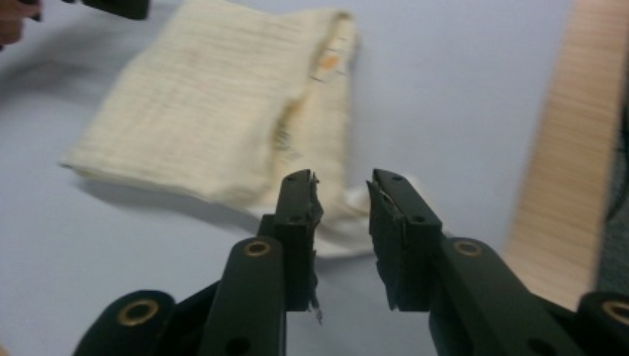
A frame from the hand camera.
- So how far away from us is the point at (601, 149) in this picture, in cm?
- The depth is 16.5cm.
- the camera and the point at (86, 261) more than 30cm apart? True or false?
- false
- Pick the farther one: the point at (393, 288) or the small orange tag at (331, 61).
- That's the small orange tag at (331, 61).
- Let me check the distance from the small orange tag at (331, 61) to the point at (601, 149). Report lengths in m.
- Best guess: 0.156m.
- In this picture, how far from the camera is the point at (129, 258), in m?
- About 0.174m.
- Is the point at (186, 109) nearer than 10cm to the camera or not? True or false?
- false
